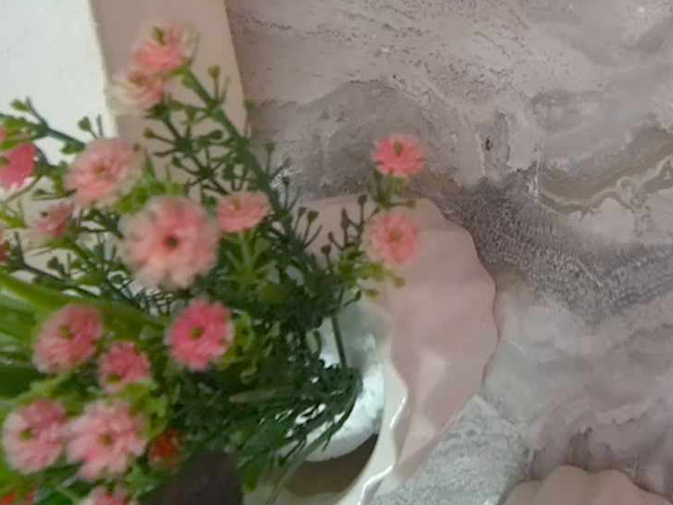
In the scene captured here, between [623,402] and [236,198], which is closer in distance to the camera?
[236,198]

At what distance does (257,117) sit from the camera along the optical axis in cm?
28.4

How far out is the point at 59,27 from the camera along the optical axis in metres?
0.330

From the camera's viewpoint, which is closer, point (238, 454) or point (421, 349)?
point (238, 454)

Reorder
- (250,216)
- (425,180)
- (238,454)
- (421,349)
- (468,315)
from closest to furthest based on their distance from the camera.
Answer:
(250,216) → (238,454) → (421,349) → (468,315) → (425,180)

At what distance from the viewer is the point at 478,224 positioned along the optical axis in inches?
9.42

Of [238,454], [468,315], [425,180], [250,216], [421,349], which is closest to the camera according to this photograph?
[250,216]

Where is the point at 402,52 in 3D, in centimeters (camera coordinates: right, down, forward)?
(2.6, -7.5, 24.5)

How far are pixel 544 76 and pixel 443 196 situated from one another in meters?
0.060

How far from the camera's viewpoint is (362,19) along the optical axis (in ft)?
0.827

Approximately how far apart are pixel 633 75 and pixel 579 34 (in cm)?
2.5

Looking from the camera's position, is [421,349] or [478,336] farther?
[478,336]

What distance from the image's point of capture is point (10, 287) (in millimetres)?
130

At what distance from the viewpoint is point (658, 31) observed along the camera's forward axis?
0.191 m

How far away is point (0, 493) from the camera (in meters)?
0.135

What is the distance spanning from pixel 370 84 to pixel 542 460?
0.153 m

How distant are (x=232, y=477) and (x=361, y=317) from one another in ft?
0.241

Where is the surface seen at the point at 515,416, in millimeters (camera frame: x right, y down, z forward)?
(69, 59, 243)

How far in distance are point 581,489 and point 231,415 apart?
0.419 ft

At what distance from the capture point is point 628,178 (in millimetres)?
206

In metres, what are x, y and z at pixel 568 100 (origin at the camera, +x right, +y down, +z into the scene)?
(0.084, -0.051, 0.213)

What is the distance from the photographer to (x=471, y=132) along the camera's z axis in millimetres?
235

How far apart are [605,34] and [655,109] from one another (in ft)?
0.104
